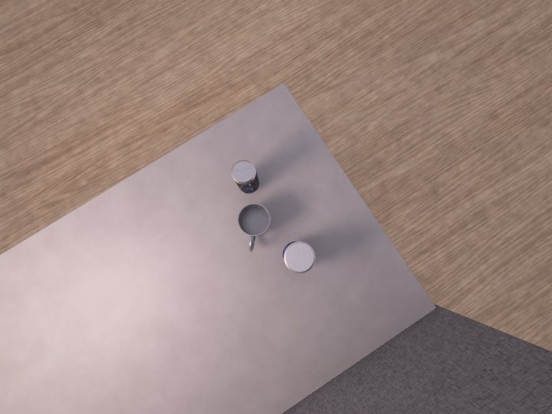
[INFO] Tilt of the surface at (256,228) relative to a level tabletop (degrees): 0
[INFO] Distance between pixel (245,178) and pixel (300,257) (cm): 20.1
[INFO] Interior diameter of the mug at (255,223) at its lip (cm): 7.0
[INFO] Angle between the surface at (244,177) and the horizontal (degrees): 1
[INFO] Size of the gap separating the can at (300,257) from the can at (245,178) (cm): 15.5
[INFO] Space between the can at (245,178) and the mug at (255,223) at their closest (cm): 3.5
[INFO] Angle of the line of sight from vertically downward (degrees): 6
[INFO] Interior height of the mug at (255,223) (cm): 7.2
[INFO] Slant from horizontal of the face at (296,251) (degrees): 0
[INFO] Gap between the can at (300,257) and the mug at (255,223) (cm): 5.8
